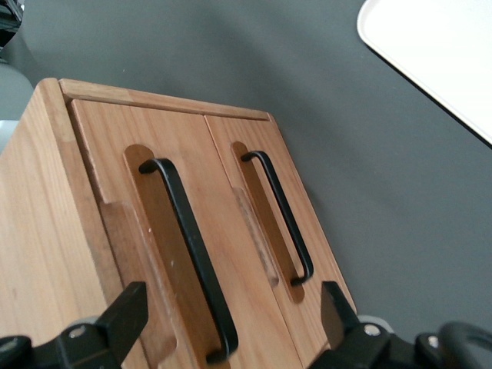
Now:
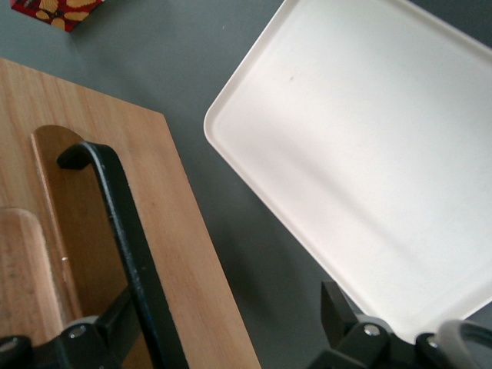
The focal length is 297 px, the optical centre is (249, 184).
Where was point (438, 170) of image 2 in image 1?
out of view
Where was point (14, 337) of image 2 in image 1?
on the gripper
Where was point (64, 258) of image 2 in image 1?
moved
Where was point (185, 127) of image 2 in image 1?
[333, 26]
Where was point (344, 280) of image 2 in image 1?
out of view
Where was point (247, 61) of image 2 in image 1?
out of view
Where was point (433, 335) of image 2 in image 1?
on the gripper
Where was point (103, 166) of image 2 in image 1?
moved
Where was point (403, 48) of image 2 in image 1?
out of view
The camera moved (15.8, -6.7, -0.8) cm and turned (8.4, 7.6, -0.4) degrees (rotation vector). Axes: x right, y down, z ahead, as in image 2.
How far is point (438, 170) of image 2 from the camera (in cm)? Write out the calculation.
In image 1: out of view, so can't triangulate
Estimated depth ≈ 29.5 cm
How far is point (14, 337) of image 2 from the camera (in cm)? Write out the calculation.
In image 1: it moves with the camera, so can't triangulate
Estimated depth ≈ 9.4 cm
